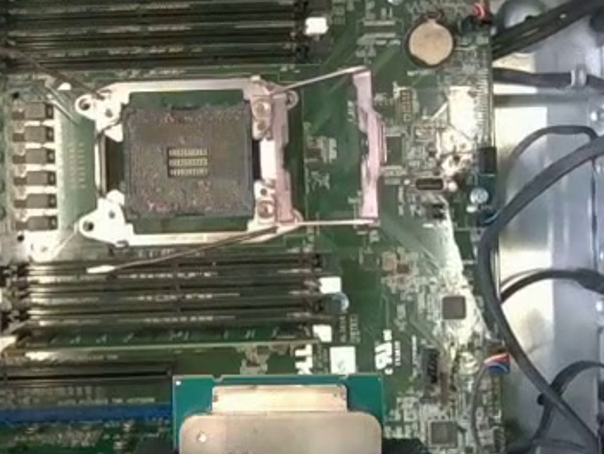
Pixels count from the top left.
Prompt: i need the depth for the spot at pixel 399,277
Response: Approximately 32.7 cm.

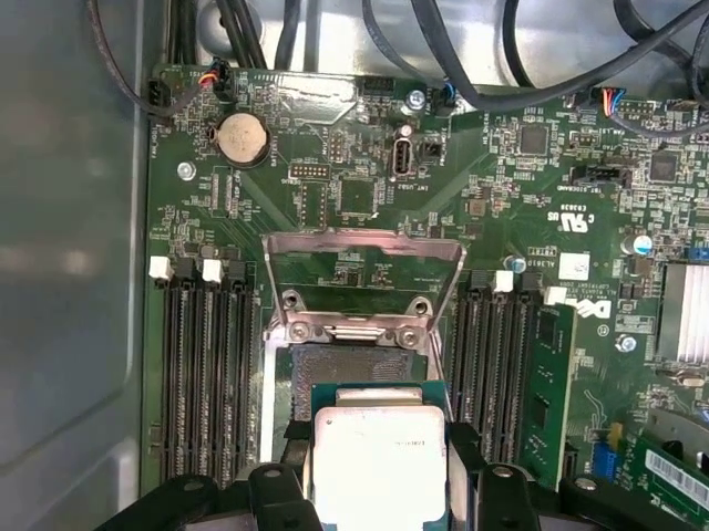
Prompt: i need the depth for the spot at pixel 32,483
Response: Approximately 12.8 cm.

